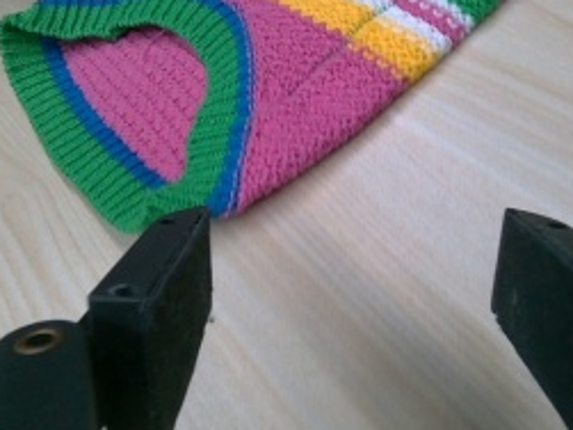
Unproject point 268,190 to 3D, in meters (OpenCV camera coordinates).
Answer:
(-0.006, -0.008, 0.156)

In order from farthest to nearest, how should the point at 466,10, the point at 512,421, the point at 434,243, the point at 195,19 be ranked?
the point at 195,19 → the point at 466,10 → the point at 434,243 → the point at 512,421

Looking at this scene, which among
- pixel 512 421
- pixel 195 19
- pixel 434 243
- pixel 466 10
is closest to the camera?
pixel 512 421

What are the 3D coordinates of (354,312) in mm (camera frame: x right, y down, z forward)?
(19, 26, 135)

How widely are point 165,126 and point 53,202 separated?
5.1cm

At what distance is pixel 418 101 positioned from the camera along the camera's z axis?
0.157 m

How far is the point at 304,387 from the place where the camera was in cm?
13.1

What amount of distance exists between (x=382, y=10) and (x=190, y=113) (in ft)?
0.249

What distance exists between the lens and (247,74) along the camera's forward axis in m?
0.171

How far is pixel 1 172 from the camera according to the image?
0.203 metres

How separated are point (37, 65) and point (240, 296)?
0.471 feet

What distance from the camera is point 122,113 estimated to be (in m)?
0.191

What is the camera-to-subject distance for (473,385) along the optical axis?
11.9cm

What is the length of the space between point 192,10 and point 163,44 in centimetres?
1.8

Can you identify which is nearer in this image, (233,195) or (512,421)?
(512,421)

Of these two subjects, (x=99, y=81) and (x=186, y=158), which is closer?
(x=186, y=158)

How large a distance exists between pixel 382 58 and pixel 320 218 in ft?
0.186

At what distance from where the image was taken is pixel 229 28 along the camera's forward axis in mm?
183

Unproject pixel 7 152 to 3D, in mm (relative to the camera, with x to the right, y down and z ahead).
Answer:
(-114, -26, 207)

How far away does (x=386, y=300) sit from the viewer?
134 mm

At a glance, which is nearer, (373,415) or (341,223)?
(373,415)

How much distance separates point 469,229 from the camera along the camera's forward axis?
0.135 m

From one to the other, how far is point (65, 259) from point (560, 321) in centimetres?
15.4
